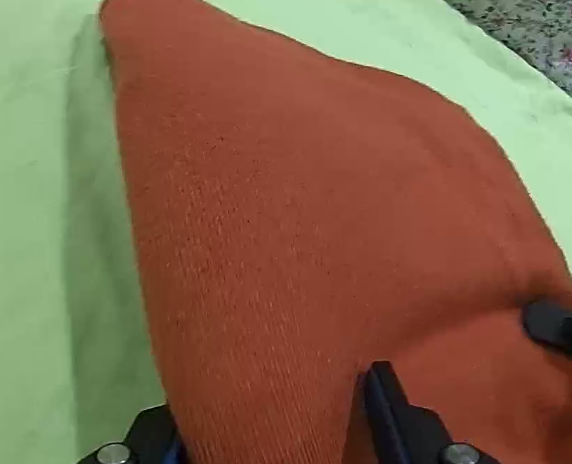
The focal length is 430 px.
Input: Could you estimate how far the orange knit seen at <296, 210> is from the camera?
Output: 13.6 cm.
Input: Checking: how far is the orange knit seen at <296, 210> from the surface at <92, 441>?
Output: 9.6 cm.
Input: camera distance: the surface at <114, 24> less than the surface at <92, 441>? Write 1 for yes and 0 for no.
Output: 0
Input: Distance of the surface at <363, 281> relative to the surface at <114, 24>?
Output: 16.3 cm.
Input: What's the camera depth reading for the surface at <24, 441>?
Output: 9.7 cm.
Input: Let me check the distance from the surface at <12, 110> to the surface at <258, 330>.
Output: 14.1 cm.
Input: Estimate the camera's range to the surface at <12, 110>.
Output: 15.2 cm.
